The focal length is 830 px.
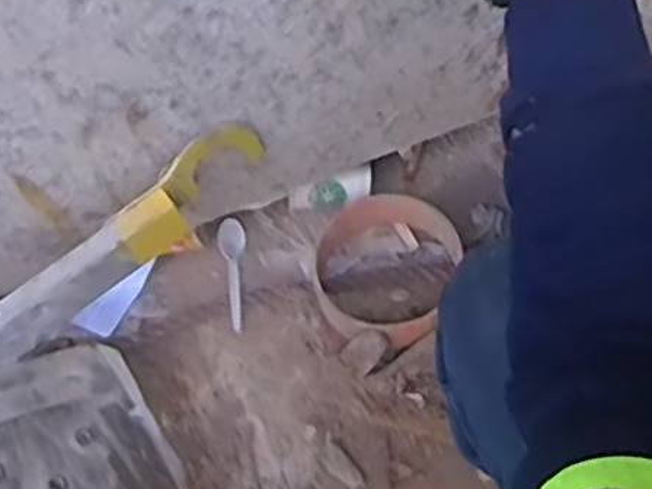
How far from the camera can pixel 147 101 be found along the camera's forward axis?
0.65 meters

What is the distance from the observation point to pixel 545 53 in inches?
15.09

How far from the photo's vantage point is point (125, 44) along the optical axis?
23.00 inches

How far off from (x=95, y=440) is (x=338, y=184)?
0.39 m

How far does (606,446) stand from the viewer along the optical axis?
328mm

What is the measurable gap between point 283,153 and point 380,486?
1.153 ft

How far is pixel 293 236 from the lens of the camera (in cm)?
97.5

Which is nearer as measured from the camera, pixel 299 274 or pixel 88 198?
pixel 88 198

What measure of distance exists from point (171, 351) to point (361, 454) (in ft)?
0.79

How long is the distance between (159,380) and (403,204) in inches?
13.17

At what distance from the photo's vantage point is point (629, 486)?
303 mm

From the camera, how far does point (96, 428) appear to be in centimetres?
72.4

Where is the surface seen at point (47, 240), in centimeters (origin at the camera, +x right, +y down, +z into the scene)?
(-26.8, -0.3, 80.1)

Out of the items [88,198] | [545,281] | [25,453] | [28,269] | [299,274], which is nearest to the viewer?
[545,281]

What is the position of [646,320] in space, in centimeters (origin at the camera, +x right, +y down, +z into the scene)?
(13.6, 3.2, 34.7)

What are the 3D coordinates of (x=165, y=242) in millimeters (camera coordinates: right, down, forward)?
(-142, -2, 735)

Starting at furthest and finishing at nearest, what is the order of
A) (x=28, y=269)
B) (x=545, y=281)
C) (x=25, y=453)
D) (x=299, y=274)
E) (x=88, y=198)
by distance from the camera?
(x=299, y=274)
(x=28, y=269)
(x=88, y=198)
(x=25, y=453)
(x=545, y=281)

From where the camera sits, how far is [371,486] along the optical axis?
0.84m

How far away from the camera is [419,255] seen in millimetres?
946

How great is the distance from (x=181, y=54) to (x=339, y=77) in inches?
6.25

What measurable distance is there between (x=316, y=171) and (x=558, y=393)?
21.40 inches

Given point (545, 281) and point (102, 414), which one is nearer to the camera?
point (545, 281)

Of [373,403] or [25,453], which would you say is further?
[373,403]
